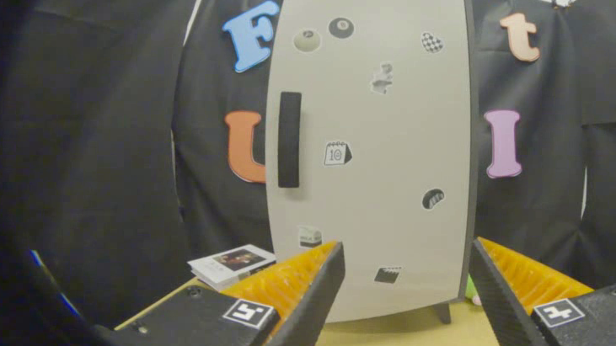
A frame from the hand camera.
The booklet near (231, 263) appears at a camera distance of 29 inches.
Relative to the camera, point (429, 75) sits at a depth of 16 inches.
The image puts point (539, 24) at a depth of 30 inches.
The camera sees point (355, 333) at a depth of 22 inches.
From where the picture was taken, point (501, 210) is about 36 inches away.
